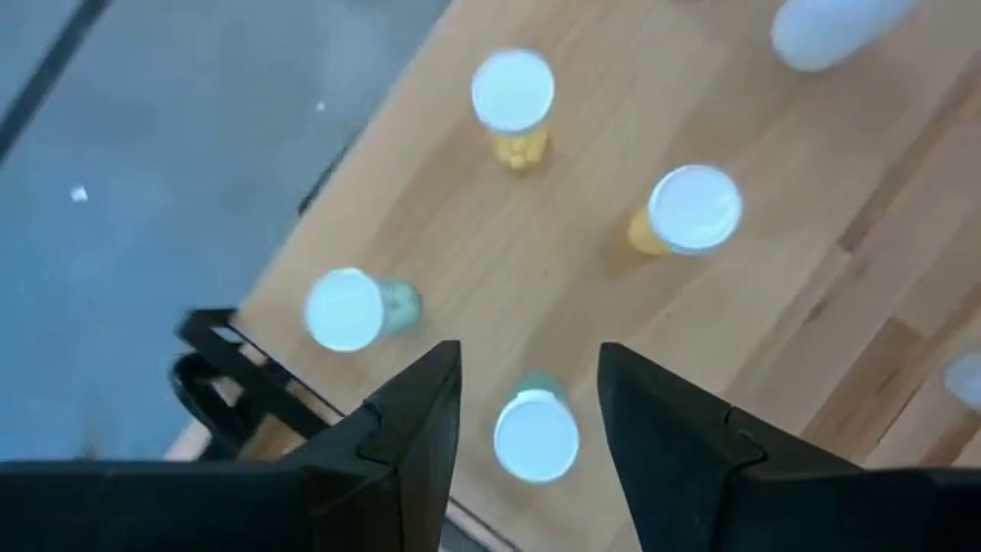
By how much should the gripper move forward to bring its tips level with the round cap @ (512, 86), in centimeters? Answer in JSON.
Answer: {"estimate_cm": 7.3}
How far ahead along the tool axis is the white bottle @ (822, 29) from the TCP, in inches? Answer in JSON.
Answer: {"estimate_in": 4.3}
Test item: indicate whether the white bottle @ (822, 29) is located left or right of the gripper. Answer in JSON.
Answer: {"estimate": "right"}
